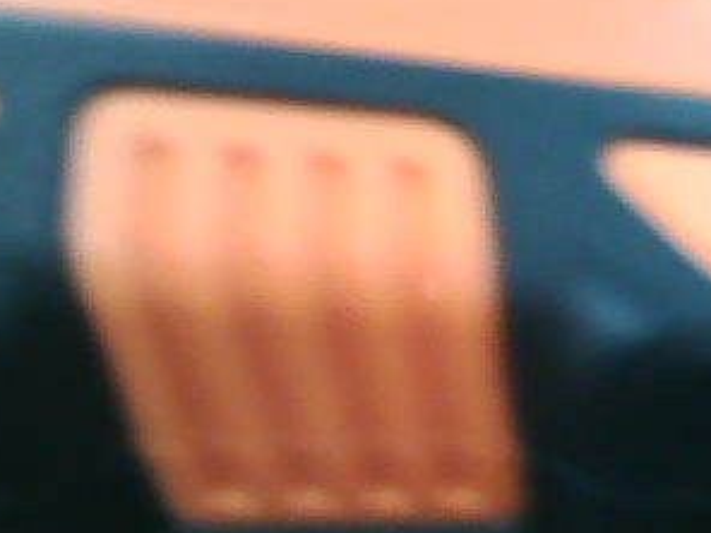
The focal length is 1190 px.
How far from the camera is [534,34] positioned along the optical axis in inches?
2.33

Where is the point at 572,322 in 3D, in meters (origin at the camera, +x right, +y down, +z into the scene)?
(0.009, 0.002, 0.051)

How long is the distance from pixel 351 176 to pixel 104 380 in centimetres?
1.4

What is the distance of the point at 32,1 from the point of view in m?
0.06

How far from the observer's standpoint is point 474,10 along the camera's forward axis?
0.196 feet

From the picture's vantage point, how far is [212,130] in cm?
5.4

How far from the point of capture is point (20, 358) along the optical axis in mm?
52

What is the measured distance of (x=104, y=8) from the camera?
5.7 centimetres

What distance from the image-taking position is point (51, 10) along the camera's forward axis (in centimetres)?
5.6

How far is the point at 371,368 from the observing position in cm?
5.4

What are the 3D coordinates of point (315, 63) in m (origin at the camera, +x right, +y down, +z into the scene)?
(-0.002, -0.010, 0.056)

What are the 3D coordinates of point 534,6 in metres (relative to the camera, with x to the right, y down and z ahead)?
(0.009, -0.014, 0.060)

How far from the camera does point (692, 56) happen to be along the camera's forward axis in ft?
0.20
